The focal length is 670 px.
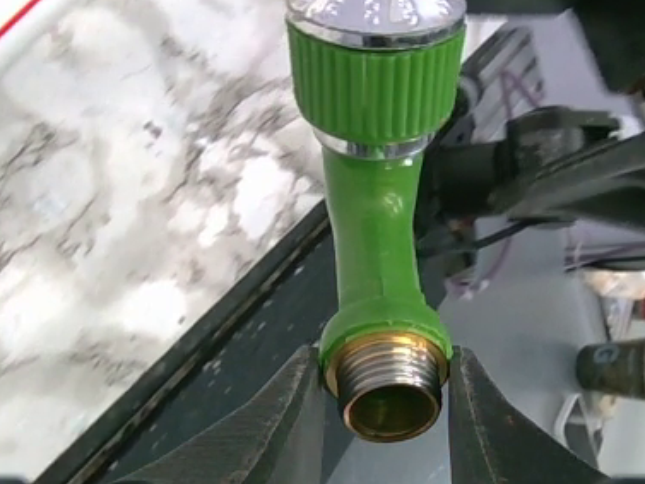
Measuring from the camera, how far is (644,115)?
236 mm

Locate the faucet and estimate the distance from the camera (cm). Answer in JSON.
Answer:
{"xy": [373, 183], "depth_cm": 15.6}

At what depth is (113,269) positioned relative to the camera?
32.0cm

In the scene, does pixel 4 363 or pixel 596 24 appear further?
pixel 4 363

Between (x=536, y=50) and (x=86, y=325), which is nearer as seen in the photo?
(x=86, y=325)

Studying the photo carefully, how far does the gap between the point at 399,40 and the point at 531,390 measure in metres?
0.657

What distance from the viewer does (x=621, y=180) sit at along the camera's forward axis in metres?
0.194

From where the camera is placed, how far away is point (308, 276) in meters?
0.432

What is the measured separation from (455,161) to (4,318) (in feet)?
1.179

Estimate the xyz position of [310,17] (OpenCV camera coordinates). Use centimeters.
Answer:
(-0.2, -4.3, 13.2)

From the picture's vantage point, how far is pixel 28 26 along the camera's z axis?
27.2 cm

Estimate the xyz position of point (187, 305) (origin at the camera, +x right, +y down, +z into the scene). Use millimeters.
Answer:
(-67, 33, 353)

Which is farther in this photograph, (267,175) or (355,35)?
(267,175)

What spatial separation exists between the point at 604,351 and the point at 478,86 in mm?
429

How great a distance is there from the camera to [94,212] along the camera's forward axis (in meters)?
0.316

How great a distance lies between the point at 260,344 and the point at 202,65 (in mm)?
156

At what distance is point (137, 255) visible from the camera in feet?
1.089

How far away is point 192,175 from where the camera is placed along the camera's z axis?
362 mm
